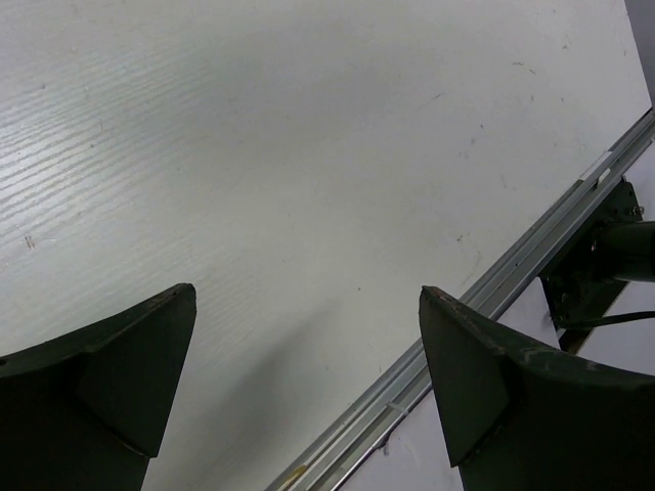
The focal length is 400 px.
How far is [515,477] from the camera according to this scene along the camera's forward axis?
7.8 centimetres

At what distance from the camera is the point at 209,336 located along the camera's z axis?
0.788ft

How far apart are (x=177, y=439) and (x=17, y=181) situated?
162 millimetres

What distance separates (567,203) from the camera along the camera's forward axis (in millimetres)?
422

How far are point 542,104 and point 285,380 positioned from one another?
36.4 cm

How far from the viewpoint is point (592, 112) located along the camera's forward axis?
443 mm

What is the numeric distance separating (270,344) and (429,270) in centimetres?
14.5

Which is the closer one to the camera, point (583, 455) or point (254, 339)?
point (583, 455)

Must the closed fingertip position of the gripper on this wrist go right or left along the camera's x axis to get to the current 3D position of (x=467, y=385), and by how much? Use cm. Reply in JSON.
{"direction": "right", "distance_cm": 4.2}

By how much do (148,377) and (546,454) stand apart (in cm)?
9.6

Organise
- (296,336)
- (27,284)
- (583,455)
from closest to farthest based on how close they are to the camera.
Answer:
1. (583,455)
2. (27,284)
3. (296,336)

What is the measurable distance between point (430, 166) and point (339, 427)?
0.697ft

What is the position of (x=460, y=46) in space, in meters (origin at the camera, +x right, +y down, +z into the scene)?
(0.120, -0.174, 0.341)

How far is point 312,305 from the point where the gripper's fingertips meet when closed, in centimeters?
12.7

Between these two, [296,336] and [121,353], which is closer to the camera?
[121,353]

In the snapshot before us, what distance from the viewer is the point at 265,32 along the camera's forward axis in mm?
255

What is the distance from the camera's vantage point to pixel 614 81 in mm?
466

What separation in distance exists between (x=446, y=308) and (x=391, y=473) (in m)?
0.241

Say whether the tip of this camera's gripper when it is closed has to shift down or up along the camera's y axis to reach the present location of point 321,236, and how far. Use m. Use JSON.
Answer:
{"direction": "up", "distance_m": 0.025}

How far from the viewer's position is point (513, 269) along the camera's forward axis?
14.86 inches

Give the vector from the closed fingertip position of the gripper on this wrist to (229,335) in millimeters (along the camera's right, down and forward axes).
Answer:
(-50, 36, 97)

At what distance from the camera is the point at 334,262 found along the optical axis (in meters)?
0.282

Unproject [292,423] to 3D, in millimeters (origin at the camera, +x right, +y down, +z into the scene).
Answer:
(-18, 117, 268)

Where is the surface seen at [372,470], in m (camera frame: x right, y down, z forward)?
(0.038, 0.163, 0.294)

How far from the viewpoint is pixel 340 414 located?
0.939 feet

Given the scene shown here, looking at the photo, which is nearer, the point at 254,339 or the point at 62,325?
the point at 62,325

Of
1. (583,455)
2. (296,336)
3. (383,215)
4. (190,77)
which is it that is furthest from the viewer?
(383,215)
